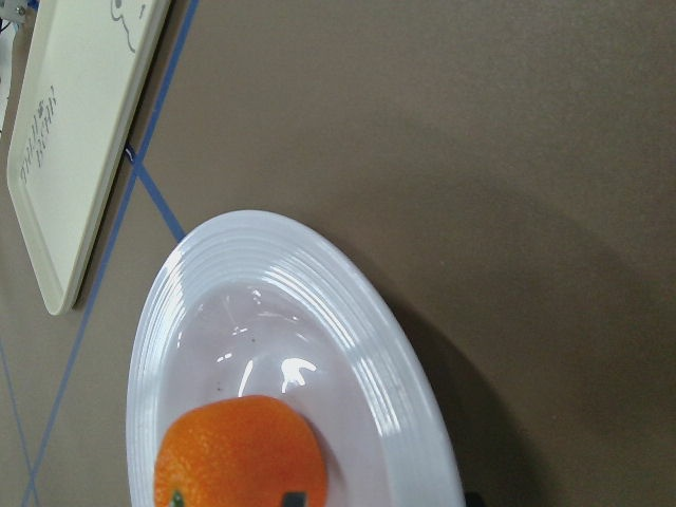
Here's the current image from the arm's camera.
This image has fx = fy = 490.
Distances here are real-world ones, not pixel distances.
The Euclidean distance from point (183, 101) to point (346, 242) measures 17 cm.
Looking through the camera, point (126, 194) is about 37 cm away.
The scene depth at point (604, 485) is 14 cm.
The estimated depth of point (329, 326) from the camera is 17 cm.
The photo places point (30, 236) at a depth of 52 cm.
